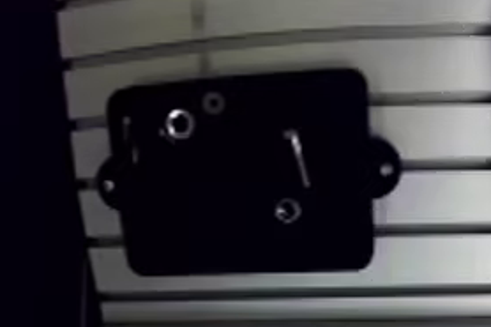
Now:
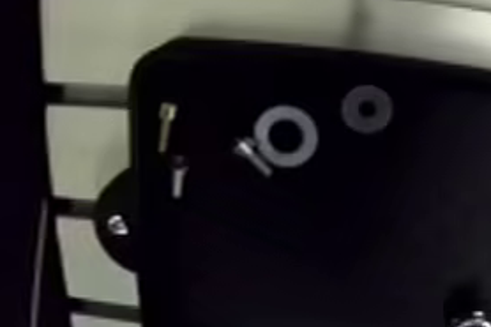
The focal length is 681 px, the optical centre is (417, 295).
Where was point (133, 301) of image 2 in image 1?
[119, 230]
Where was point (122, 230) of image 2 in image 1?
[111, 187]
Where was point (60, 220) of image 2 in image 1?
[80, 192]
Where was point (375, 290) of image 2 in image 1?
[236, 197]
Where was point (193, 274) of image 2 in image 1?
[147, 206]
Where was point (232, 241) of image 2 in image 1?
[164, 183]
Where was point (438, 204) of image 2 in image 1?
[256, 143]
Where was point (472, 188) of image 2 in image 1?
[270, 131]
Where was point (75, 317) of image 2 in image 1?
[90, 249]
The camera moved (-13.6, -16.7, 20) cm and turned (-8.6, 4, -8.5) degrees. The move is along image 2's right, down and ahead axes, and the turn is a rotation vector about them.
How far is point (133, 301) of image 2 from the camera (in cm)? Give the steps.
Match in image 1: (119, 230)
Lens distortion: too large to triangulate
Depth by eye: about 28.1 cm
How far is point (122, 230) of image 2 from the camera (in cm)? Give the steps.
Match in image 1: (111, 187)
Lens distortion: too large to triangulate
Depth by eye: about 25.1 cm
